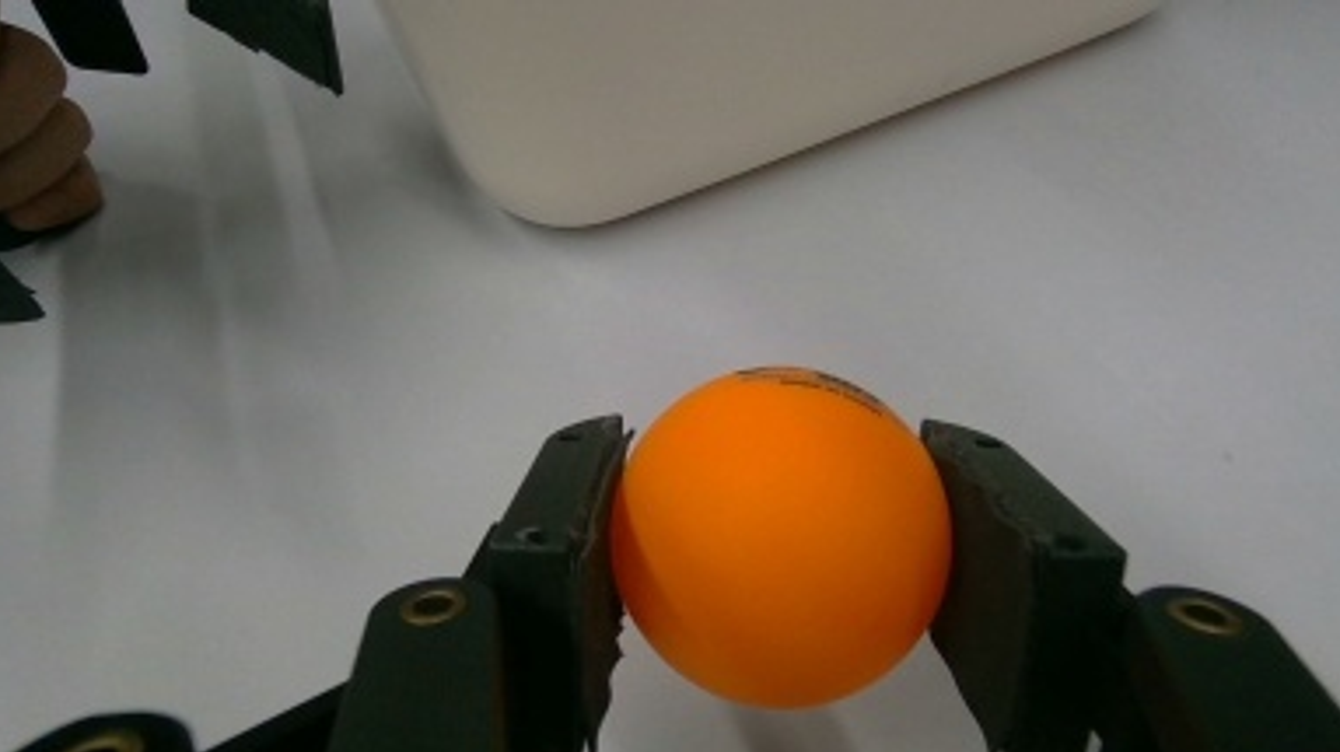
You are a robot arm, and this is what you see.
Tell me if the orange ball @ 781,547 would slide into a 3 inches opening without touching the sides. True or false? true
